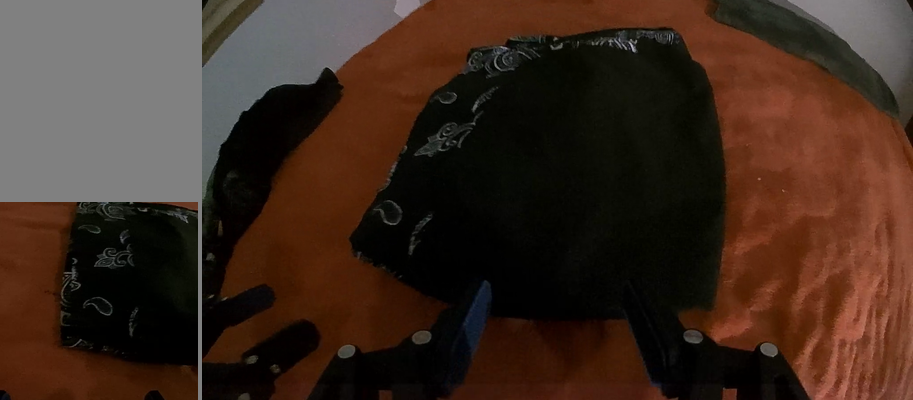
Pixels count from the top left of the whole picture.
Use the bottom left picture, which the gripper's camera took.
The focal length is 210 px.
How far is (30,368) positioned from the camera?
0.614 ft

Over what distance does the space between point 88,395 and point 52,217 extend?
284 millimetres

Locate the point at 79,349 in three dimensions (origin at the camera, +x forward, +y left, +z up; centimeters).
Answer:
(20.9, 2.0, -5.1)

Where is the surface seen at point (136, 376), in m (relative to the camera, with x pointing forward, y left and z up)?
(0.205, -0.042, -0.078)

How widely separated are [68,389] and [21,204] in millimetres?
335

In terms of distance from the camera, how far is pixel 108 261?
10.17 inches

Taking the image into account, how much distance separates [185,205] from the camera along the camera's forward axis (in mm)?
495

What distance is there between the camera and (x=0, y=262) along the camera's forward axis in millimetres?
249

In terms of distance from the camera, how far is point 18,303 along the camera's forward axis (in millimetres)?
222

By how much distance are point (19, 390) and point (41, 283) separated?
5.06 inches

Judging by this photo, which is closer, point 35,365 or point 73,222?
point 35,365

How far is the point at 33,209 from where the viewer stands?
1.089 feet

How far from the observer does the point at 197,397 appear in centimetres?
20.5

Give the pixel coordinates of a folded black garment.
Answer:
(146, 277)

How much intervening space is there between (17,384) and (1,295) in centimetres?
10.6

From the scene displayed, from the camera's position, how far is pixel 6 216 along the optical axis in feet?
1.019

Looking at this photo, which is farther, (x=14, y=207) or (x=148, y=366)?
(x=14, y=207)
